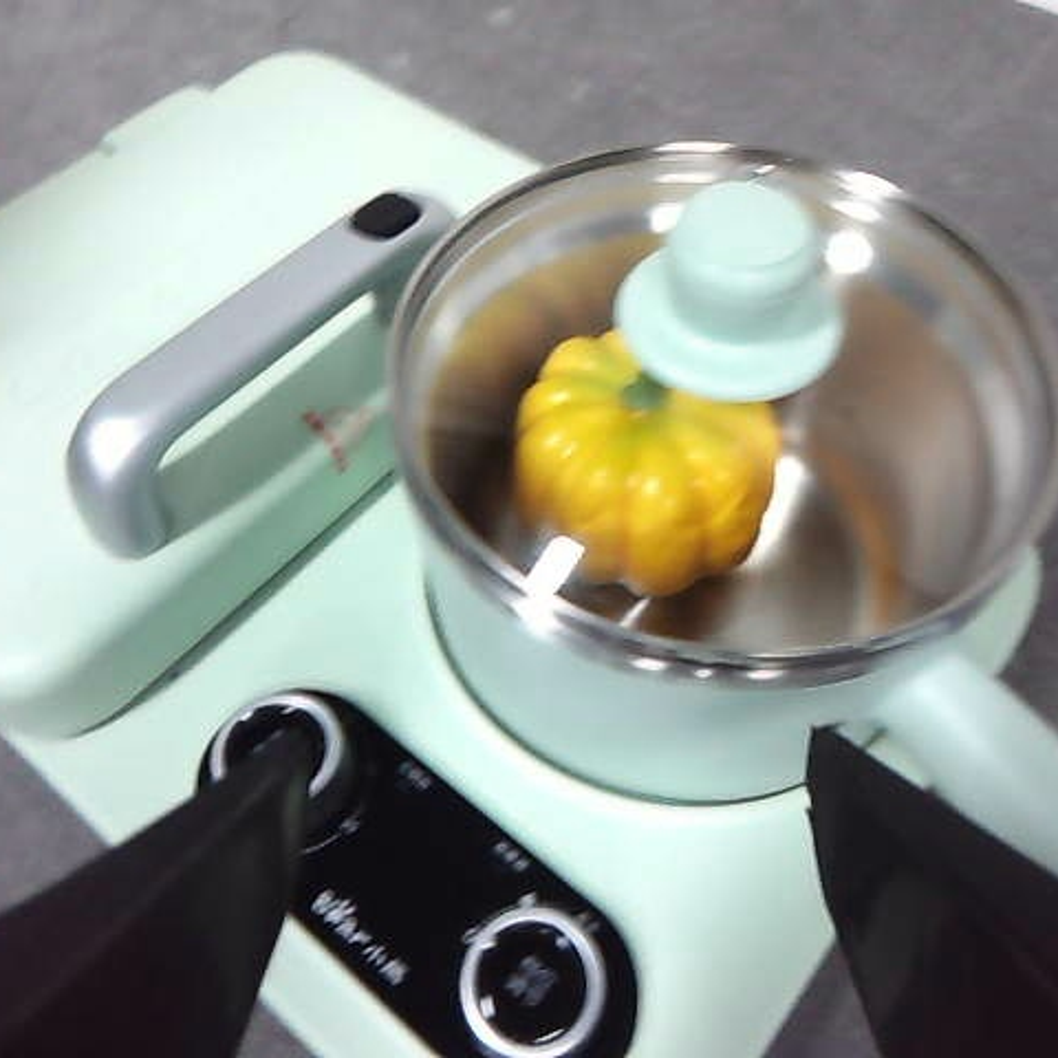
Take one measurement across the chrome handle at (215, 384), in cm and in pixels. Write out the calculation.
Physical size ≈ 13.0 cm
Edge pixels: (86, 516), (405, 190)
Size in the image = sqrt((405 - 86)^2 + (516 - 190)^2) = 456 px
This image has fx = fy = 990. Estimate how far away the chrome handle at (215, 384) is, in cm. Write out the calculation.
Distance from the camera = focal length * physical size / size in the image = 990 * 13.0 / 456 = 28.2 cm
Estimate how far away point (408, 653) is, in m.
0.293
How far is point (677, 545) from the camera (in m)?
0.272
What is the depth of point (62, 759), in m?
0.275
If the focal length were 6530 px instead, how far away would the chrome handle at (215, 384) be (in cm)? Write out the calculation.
Distance from the camera = focal length * physical size / size in the image = 6530 * 13.0 / 456 = 186.2 cm
